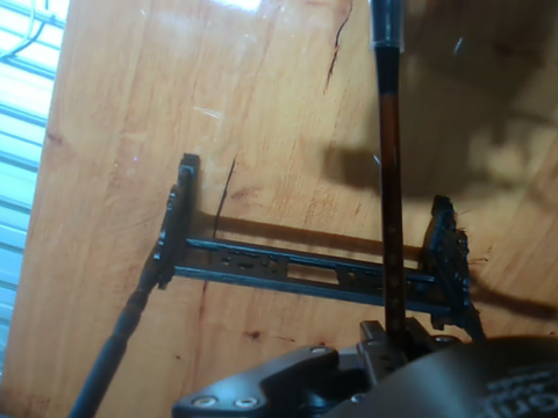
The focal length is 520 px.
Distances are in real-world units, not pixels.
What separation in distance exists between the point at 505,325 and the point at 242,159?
0.331 metres

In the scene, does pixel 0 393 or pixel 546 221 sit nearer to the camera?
pixel 546 221

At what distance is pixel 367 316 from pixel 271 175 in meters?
0.186

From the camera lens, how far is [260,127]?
478 mm

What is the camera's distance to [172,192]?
1.381 feet

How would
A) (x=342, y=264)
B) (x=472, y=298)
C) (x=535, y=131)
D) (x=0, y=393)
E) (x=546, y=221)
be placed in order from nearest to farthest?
(x=342, y=264), (x=535, y=131), (x=546, y=221), (x=472, y=298), (x=0, y=393)

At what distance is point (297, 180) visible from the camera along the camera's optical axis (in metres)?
0.497

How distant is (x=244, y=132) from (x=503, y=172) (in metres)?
0.246

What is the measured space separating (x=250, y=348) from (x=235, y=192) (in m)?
0.181

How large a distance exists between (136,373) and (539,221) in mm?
452

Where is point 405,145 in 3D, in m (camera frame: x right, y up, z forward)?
(0.117, 0.059, 0.482)

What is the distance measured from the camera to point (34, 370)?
58.6 cm

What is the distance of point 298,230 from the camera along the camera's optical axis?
0.517 meters

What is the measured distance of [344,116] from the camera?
18.62 inches

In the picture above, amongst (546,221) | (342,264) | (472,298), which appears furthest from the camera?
(472,298)

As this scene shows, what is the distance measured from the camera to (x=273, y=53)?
1.489 feet

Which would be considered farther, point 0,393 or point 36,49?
point 0,393

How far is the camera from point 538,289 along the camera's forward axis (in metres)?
0.536

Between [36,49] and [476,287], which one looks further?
[476,287]

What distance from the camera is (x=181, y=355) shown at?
57.5 centimetres

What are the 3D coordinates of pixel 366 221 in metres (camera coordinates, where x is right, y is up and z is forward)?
(0.086, -0.012, 0.511)

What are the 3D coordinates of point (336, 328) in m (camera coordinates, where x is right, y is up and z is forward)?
(0.062, -0.127, 0.559)
